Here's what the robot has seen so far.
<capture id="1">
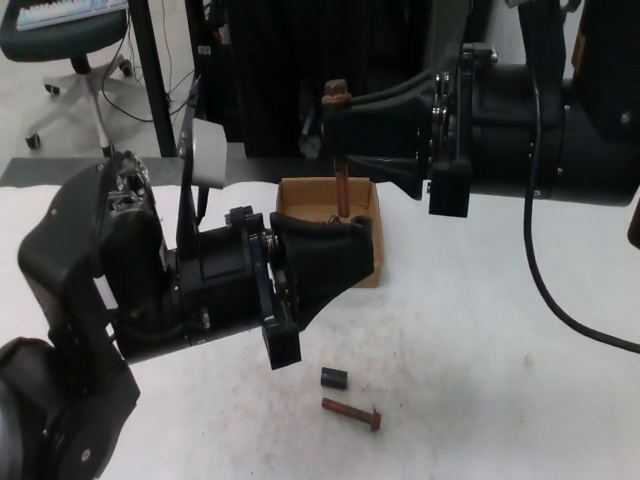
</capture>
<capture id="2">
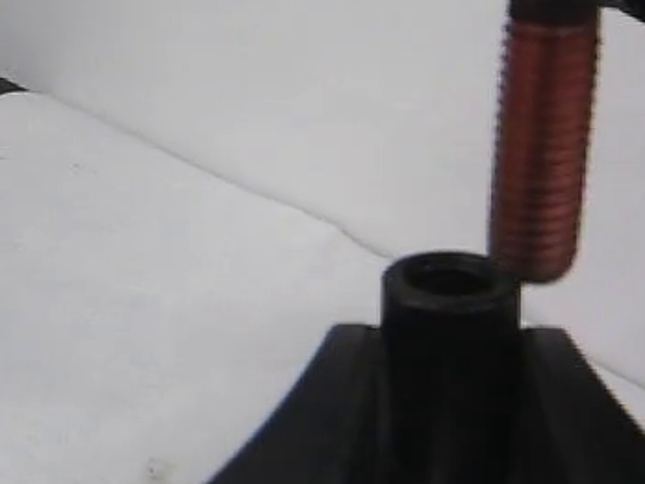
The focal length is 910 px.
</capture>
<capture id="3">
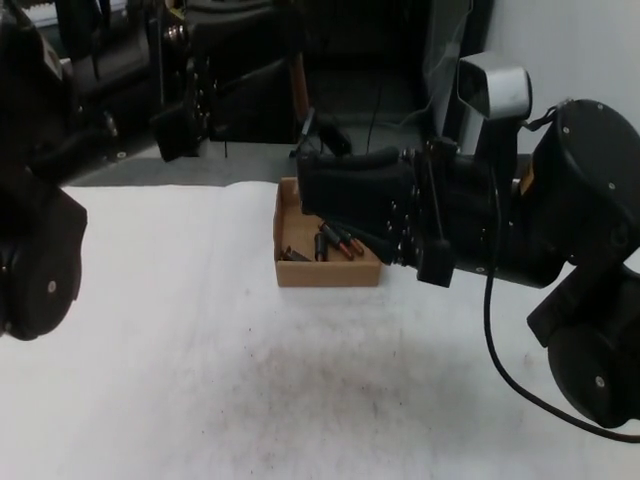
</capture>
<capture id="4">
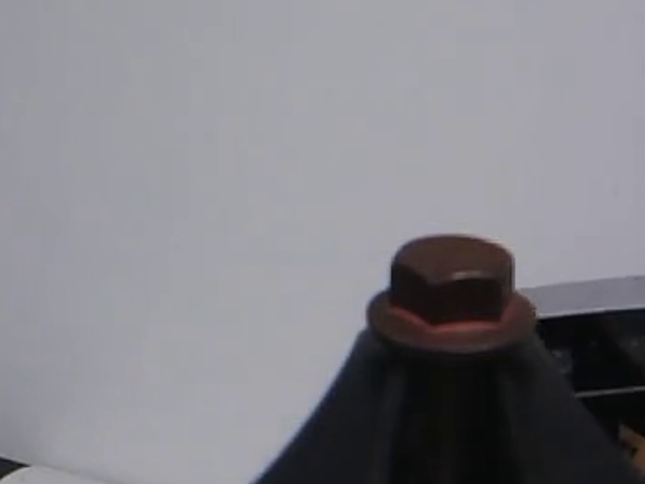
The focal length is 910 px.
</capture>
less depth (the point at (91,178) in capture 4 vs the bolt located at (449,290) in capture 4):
The bolt located at (449,290) in capture 4.
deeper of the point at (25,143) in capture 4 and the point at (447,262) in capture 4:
The point at (25,143) in capture 4.
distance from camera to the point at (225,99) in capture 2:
73.2 cm.
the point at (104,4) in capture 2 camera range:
73.4 cm.
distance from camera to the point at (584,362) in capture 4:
24.0 cm.
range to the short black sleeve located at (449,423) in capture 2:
10.9 cm.
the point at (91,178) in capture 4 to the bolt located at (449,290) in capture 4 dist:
68.1 cm.
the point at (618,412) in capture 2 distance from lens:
9.3 cm.
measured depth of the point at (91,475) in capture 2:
46.2 cm.
